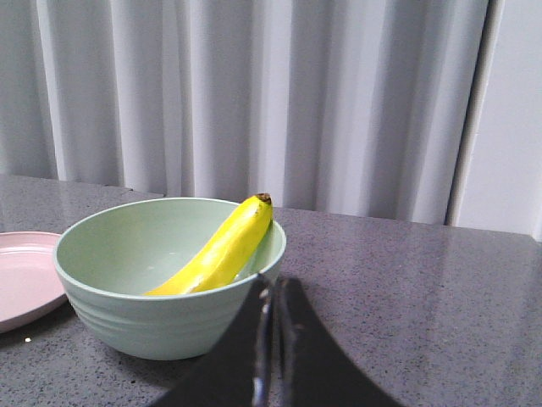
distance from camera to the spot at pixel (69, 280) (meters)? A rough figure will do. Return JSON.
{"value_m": 0.30}

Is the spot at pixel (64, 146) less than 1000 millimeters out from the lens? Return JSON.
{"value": true}

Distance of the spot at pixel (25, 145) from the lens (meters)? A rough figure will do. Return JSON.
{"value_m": 0.85}

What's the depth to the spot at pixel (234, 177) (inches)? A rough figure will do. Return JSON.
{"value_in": 30}

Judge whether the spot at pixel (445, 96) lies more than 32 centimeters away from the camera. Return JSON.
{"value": true}

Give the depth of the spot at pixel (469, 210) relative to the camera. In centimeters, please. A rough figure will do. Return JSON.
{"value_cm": 67}

